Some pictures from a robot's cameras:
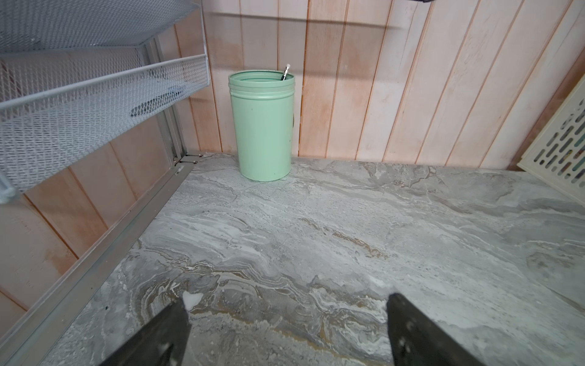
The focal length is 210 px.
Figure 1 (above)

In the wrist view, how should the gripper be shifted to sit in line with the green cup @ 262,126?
left by 4.0 centimeters / up by 2.1 centimeters
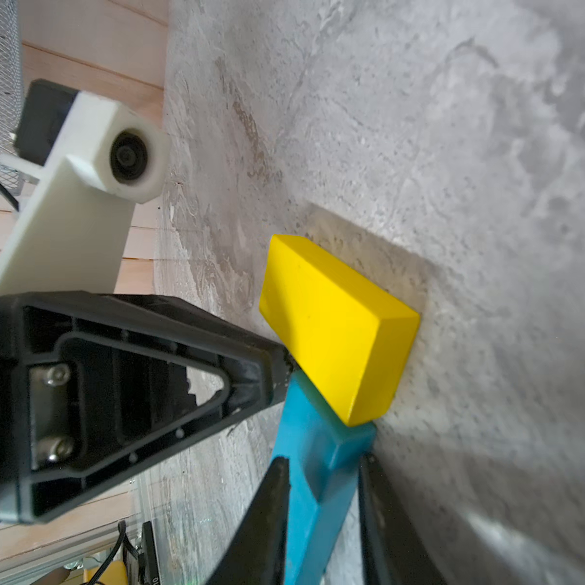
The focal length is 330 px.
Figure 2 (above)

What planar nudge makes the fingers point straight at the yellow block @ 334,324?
right by 0.1 centimeters / up by 4.2 centimeters
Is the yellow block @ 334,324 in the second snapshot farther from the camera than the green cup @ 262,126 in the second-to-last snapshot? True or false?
false
